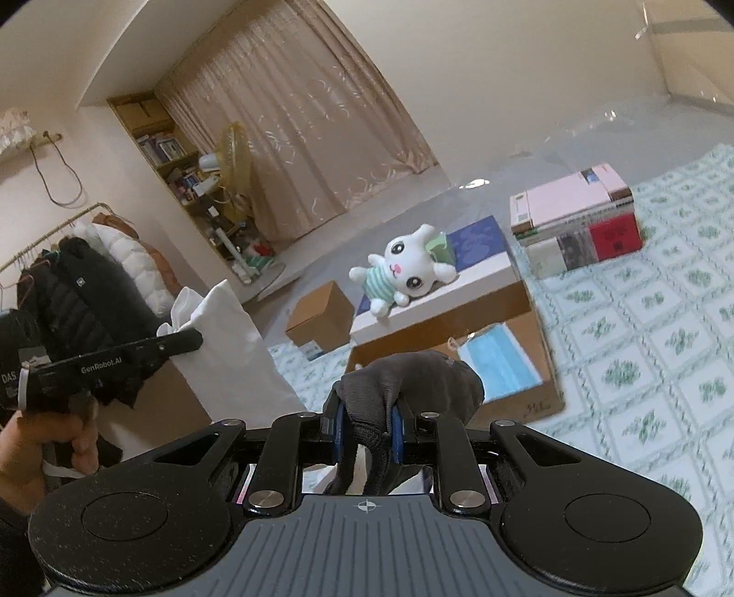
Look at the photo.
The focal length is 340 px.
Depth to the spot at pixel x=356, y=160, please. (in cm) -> ~205.8 cm
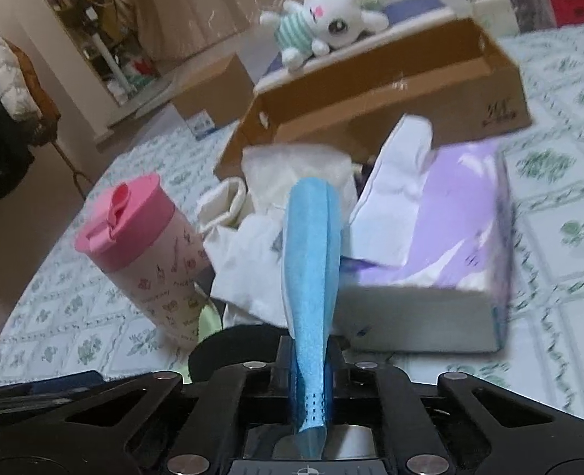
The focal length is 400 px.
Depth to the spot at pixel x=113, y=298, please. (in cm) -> ~48.5 cm
